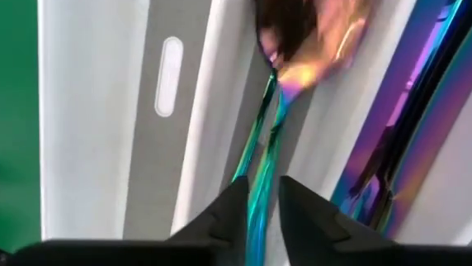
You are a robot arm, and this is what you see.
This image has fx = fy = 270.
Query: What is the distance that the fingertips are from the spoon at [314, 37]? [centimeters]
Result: 6.3 cm
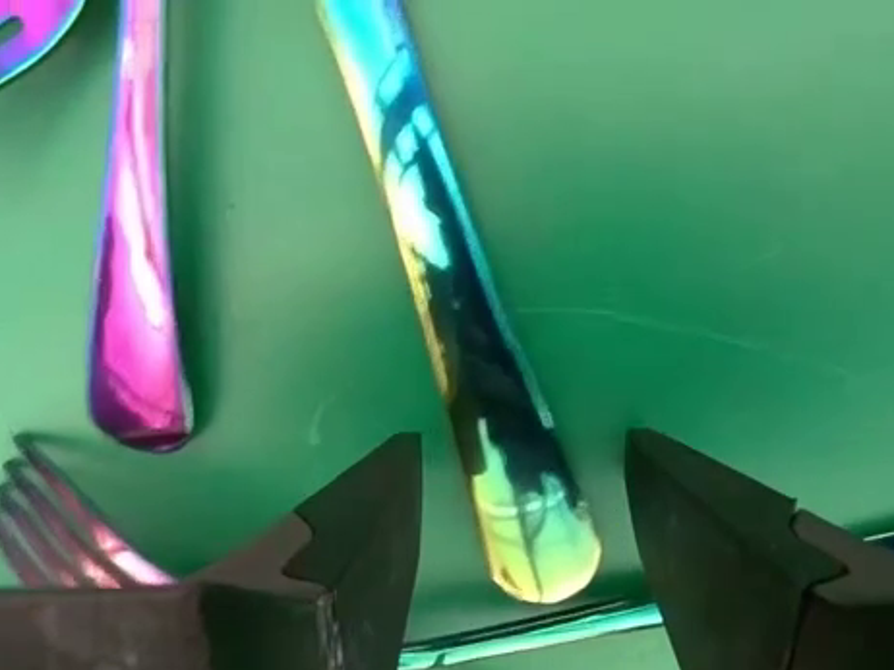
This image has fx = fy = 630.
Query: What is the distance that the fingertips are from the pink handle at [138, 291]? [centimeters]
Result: 7.3 cm
